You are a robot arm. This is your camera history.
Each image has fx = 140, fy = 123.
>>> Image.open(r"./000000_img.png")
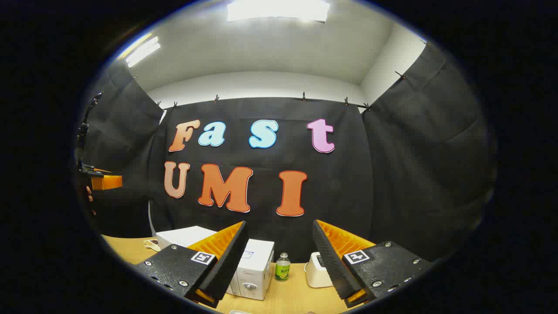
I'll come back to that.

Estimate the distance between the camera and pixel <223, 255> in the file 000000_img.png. 3.0 inches
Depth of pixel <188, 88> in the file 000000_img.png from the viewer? 63.5 inches
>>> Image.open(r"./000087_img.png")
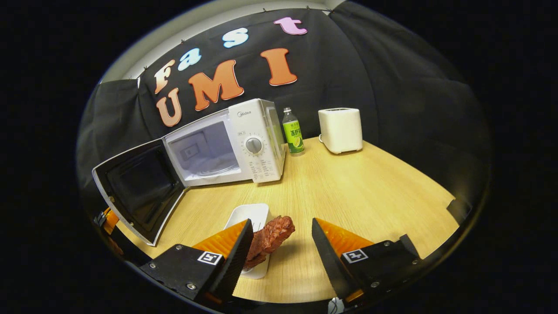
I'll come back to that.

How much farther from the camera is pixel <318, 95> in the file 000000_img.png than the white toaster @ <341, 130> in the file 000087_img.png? 49.9 inches
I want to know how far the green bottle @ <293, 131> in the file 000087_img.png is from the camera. 20.0 inches
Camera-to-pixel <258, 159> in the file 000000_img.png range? 32.2 inches
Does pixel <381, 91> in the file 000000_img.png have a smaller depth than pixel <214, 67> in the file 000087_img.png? No
